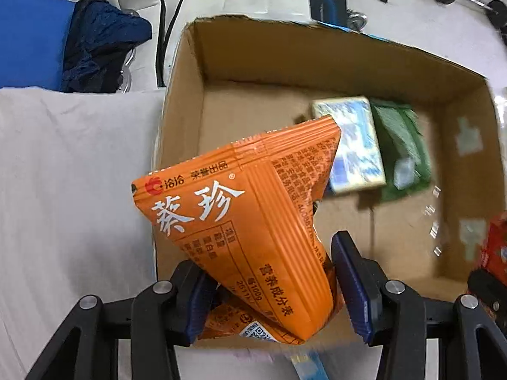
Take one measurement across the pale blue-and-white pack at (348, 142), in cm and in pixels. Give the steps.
Physical span ≈ 9.4 cm
Opposite edges: (340, 98), (357, 190)
Apparent span = √((357 - 340)² + (190 - 98)²) = 94 px
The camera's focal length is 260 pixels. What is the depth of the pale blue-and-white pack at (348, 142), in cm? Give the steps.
Distance from the camera = focal length × physical span / apparent span = 260 × 9.4 / 94 = 26.0 cm
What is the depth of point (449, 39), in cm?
136.3
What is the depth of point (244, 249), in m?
0.074
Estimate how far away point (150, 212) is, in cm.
7.0
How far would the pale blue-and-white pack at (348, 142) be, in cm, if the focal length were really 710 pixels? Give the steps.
Distance from the camera = focal length × physical span / apparent span = 710 × 9.4 / 94 = 71.0 cm
